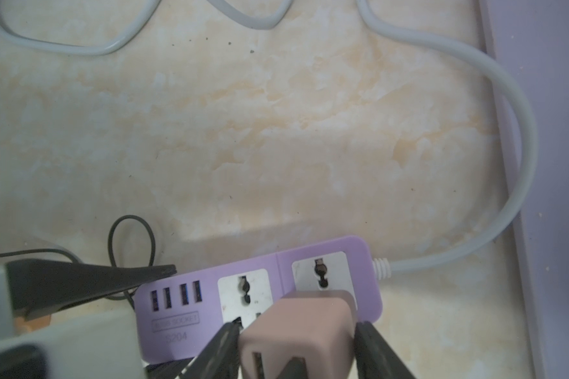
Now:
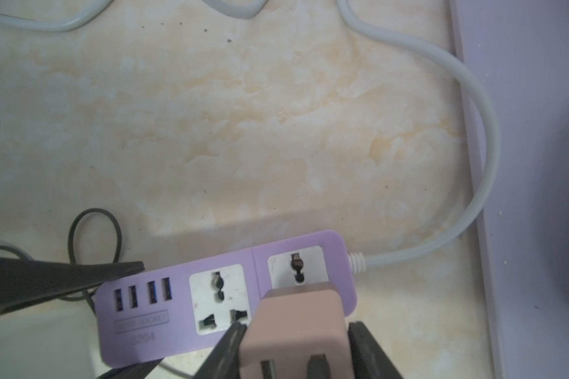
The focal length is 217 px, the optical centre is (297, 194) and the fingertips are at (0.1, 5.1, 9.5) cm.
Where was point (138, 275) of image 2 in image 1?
[171, 278]
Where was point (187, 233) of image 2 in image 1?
[215, 238]
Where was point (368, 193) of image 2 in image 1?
[393, 196]
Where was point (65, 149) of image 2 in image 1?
[107, 161]
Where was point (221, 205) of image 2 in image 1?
[247, 210]
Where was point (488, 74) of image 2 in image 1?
[522, 68]
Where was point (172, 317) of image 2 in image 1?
[202, 318]
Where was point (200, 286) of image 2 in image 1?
[227, 290]
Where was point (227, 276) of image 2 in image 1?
[253, 280]
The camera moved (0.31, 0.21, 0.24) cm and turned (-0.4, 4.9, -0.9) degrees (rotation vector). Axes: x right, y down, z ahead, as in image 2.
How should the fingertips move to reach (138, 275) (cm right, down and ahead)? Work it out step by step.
Match in image 1: (171, 278)
Lens distortion: small
Corrected for the turn = (171, 278) rotated by (0.4, -4.9, 0.9) degrees = (144, 279)
Parallax in x = 144 - 138 = 6 px, too small to triangulate
Estimated depth ≈ 13.0 cm
Right of the camera ≈ -9.5 cm
Down from the camera ≈ 4.5 cm
From the fingertips = (right, down, depth) - fingertips = (-9.5, 4.5, 13.0) - (0.1, 5.1, 9.5) = (-9.6, -0.6, 3.5) cm
Between the fingers? no
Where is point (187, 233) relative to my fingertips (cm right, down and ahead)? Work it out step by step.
Match in image 1: (215, 238)
Lens distortion: small
Corrected for the turn = (215, 238) rotated by (0.4, -4.9, 0.9) degrees = (192, 237)
Parallax in x = 192 - 187 = 5 px, too small to triangulate
Estimated depth ≈ 16.2 cm
Right of the camera ≈ -8.2 cm
Down from the camera ≈ 2.7 cm
From the fingertips = (right, down, depth) - fingertips = (-8.2, 2.7, 16.2) - (0.1, 5.1, 9.5) = (-8.3, -2.4, 6.7) cm
Between the fingers? no
